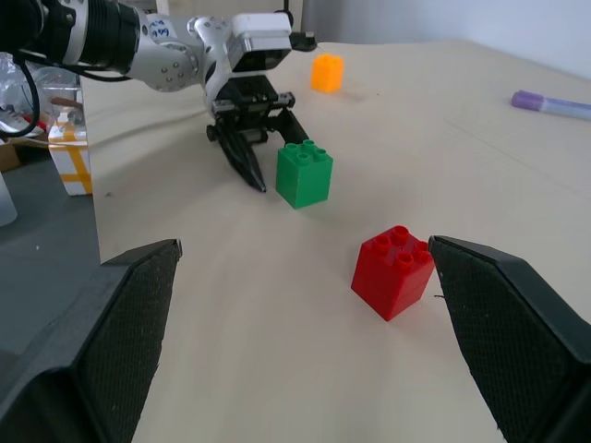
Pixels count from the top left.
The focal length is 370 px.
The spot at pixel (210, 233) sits 26.4 centimeters from the camera.
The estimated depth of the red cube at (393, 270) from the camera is 19.3 centimeters.
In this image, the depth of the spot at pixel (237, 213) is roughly 28.3 centimeters.
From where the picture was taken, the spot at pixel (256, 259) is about 24.6 centimeters away.
